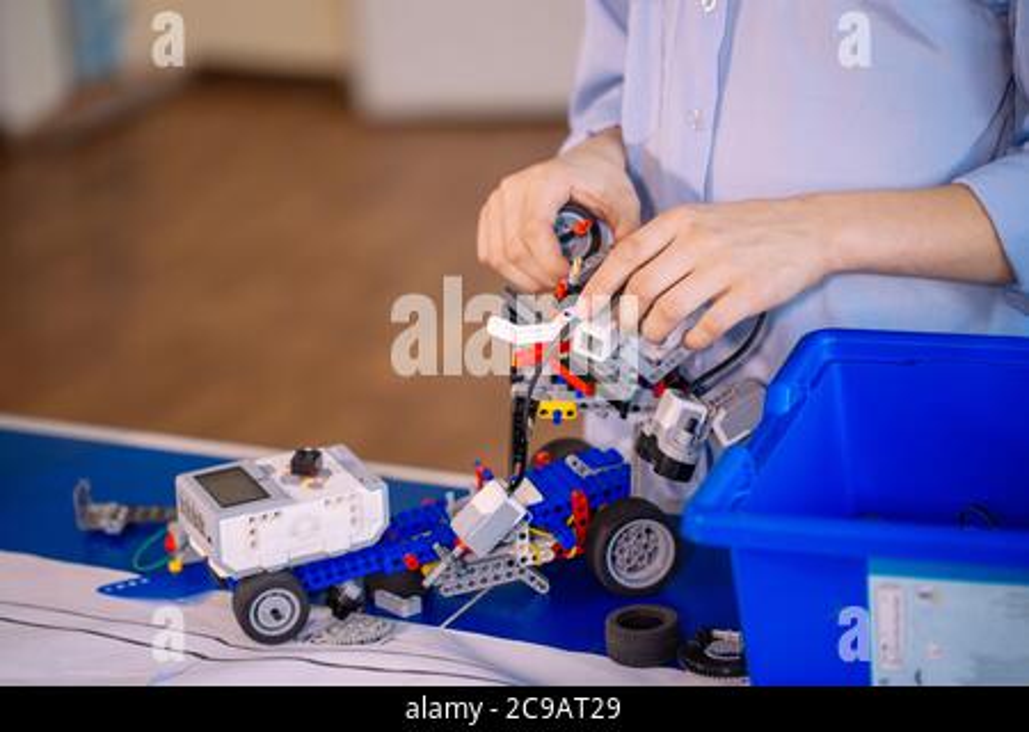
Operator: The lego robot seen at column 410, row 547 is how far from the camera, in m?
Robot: 1.46 m
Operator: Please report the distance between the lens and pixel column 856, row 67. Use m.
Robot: 1.45 m
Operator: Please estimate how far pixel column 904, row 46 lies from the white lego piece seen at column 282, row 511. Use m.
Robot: 0.43 m
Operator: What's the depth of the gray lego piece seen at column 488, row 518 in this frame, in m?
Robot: 1.43 m
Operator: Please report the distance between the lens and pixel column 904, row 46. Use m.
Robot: 1.44 m
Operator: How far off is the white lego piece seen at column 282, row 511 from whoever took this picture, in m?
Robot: 1.40 m
